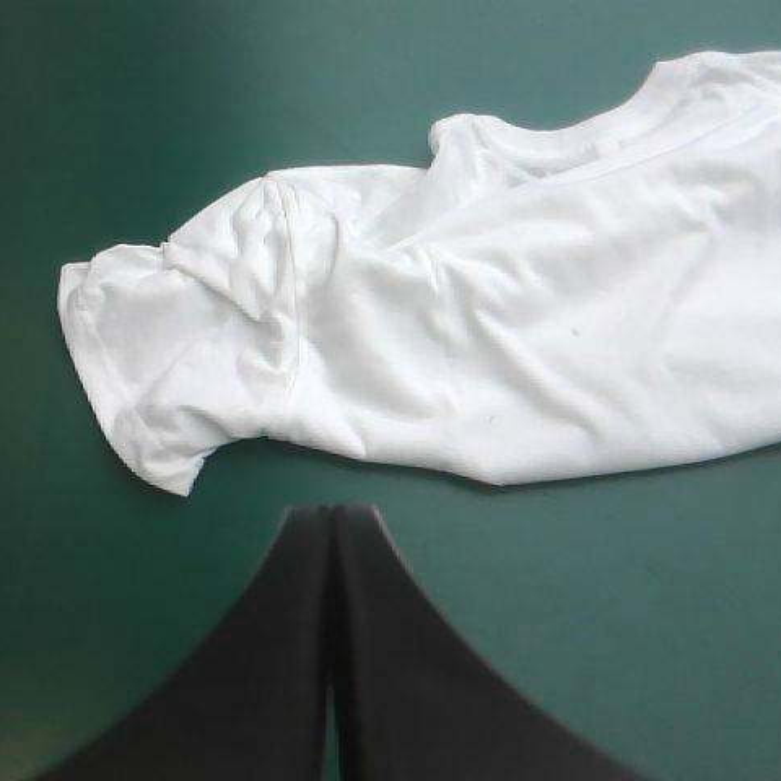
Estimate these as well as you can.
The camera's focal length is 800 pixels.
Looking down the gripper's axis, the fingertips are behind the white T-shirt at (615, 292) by 35.0 cm.
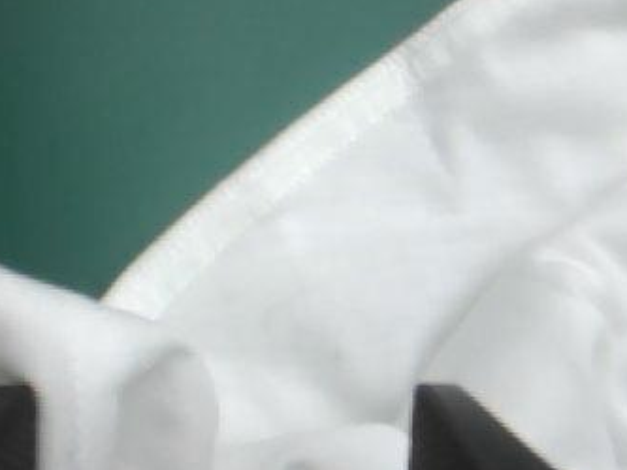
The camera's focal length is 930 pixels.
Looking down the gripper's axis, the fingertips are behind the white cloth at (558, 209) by 10.4 cm.
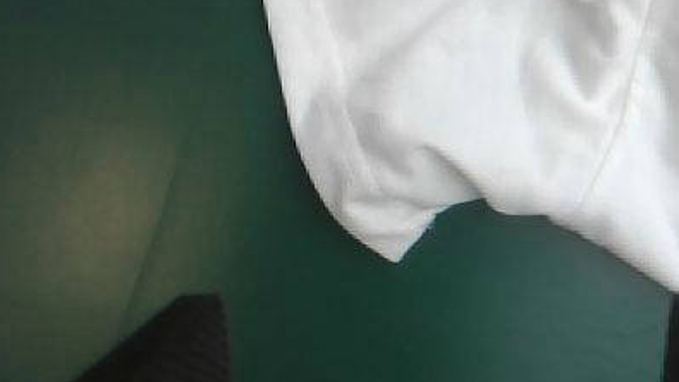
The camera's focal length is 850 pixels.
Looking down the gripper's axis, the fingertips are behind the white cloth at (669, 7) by 19.2 cm.
